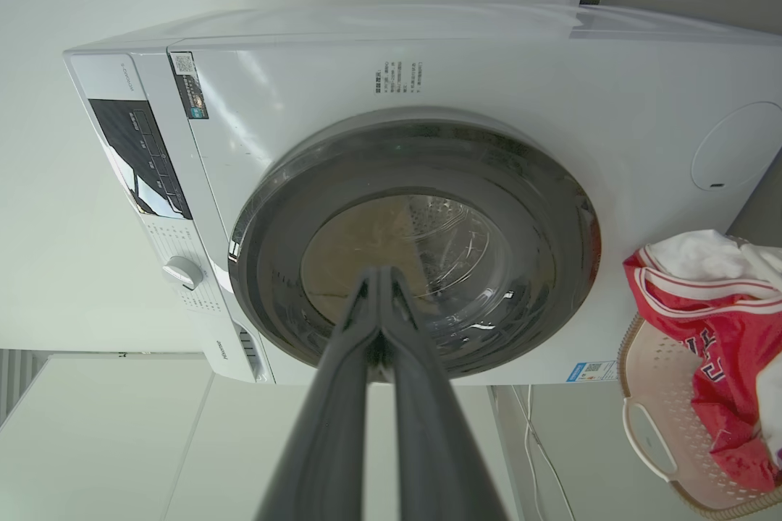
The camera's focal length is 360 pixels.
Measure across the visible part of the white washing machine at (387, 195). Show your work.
Actual size ≈ 79.9 cm
Opposite edges: (128, 195), (749, 195)
Size in pixels = 749 - 128 = 621 px
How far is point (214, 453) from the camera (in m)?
1.28
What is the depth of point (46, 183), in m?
1.08
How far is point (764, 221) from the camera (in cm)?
45.4
